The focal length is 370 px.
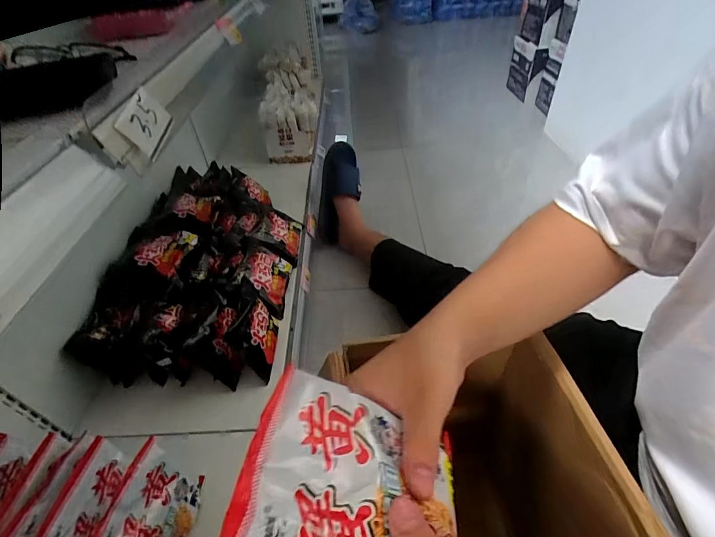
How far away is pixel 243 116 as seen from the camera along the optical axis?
126.0 centimetres

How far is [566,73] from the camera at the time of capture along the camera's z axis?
1.499m

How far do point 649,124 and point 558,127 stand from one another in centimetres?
160.1

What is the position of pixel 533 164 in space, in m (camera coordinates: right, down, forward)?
(0.810, -0.476, 1.706)

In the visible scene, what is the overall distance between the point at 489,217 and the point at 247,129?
3.626 ft

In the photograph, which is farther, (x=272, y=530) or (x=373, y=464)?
(x=373, y=464)

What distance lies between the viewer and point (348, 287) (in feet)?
3.293

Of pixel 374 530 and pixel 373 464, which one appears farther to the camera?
pixel 373 464

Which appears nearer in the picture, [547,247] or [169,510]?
[547,247]

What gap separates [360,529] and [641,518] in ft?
0.799

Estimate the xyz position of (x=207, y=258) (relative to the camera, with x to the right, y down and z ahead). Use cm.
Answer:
(-30.0, -2.0, 74.3)

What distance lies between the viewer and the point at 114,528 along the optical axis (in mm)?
423

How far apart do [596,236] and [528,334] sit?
11.9 centimetres

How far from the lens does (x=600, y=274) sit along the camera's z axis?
37.2cm

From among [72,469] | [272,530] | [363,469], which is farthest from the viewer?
[72,469]

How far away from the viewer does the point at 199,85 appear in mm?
1083

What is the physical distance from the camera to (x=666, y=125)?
0.291 metres

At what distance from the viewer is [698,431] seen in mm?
259

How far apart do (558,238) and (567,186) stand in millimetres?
1660

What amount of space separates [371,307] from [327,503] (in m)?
0.812

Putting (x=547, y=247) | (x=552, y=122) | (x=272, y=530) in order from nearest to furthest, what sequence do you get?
(x=272, y=530) < (x=547, y=247) < (x=552, y=122)

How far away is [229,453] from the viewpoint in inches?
22.73

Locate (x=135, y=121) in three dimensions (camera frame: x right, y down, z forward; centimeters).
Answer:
(-18.3, -12.1, 30.7)
